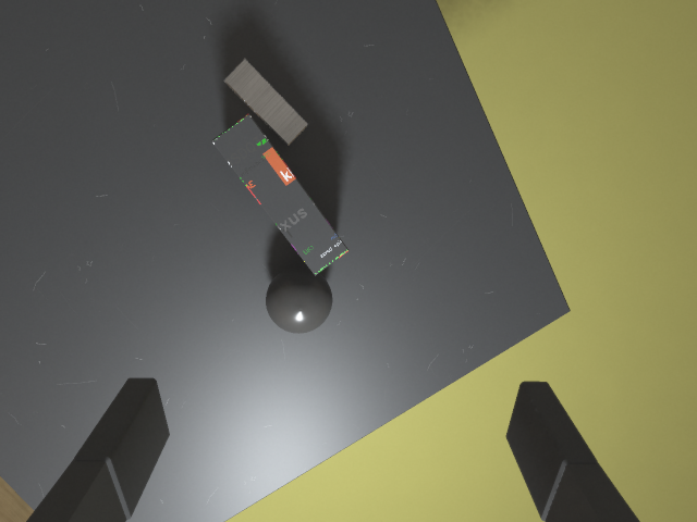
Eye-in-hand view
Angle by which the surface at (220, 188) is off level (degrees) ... 0
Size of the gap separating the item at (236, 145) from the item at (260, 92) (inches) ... 0.3
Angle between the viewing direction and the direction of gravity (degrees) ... 14
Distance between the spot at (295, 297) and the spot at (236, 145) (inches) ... 4.8
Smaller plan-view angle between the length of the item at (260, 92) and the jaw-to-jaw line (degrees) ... 44
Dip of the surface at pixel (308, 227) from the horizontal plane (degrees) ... 0
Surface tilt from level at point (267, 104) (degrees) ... 0
